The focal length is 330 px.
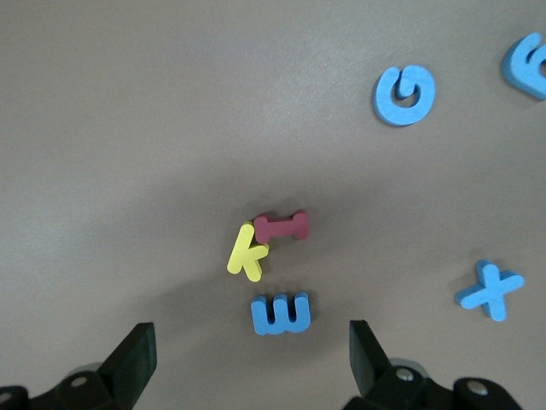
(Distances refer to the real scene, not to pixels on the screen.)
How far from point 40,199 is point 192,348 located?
0.138m

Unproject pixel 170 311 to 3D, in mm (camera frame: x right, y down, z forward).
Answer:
(-69, 70, 219)

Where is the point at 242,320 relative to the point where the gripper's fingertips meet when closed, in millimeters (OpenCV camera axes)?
(-10, 15, 53)

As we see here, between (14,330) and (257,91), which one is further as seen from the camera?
(14,330)

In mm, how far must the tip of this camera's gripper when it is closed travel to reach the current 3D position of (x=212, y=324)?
66

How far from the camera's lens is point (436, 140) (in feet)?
0.617

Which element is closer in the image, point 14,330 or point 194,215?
point 194,215

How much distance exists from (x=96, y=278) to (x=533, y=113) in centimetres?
28.3

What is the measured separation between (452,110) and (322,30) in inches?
3.37

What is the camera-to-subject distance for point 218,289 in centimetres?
21.4

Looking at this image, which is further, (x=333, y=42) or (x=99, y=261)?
(x=99, y=261)

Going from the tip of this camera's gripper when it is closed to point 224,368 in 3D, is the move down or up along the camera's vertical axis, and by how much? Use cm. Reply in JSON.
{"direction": "down", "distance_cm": 5.1}

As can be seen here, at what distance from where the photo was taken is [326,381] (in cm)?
22.3

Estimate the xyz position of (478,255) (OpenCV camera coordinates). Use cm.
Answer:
(12.4, 3.0, 20.0)

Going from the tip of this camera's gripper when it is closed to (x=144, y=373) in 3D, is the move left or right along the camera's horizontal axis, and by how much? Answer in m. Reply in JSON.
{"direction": "left", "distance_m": 0.043}

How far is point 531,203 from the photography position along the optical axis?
0.192 m

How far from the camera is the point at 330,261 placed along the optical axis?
206 millimetres

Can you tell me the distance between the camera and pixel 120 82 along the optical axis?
191 millimetres

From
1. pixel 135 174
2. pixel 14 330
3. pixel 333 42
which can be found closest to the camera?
pixel 333 42

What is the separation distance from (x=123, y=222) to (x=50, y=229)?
50 millimetres

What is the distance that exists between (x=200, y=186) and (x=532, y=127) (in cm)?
19.4

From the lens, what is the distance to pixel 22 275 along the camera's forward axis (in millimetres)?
220

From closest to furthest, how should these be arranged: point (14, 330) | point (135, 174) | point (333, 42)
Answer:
point (333, 42), point (135, 174), point (14, 330)

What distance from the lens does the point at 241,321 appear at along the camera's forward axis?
0.217m

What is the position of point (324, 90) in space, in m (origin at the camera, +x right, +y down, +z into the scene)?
(0.028, -0.066, 0.186)

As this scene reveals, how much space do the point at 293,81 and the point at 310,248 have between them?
0.324ft

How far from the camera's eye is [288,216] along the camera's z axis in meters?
0.202
